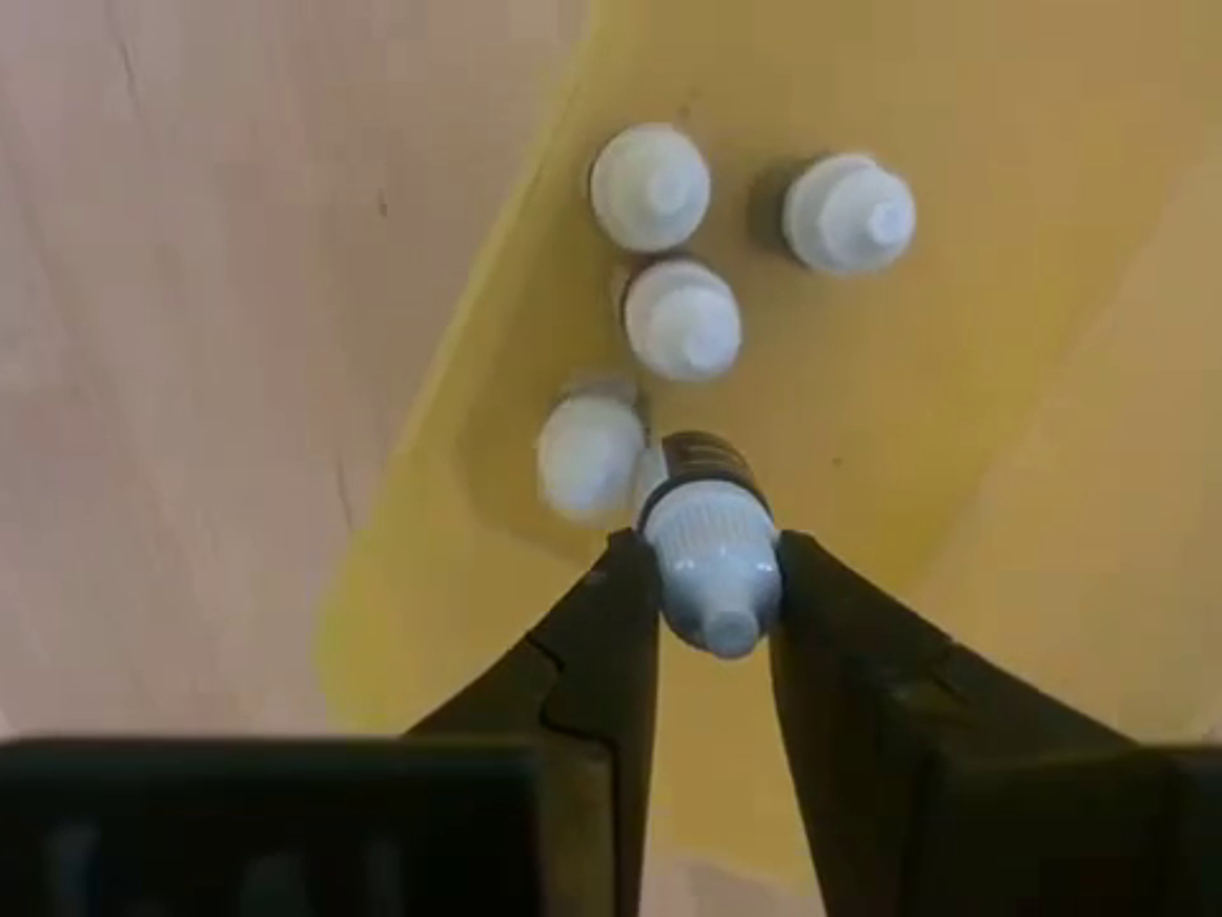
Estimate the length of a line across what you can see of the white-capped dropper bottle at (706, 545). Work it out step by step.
Real span ≈ 1.5 cm
Edges: (658, 560), (775, 525)
Span in pixels = √((775 − 658)² + (560 − 525)²) = 122 px
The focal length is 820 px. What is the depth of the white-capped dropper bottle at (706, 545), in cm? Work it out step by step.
Depth = focal length × real span ÷ span in pixels = 820 × 1.5 ÷ 122 = 10.1 cm
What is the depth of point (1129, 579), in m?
0.190
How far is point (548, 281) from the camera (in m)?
0.153
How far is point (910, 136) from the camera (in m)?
0.151
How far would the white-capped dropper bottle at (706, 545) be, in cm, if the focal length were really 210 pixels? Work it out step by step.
Depth = focal length × real span ÷ span in pixels = 210 × 1.5 ÷ 122 = 2.6 cm
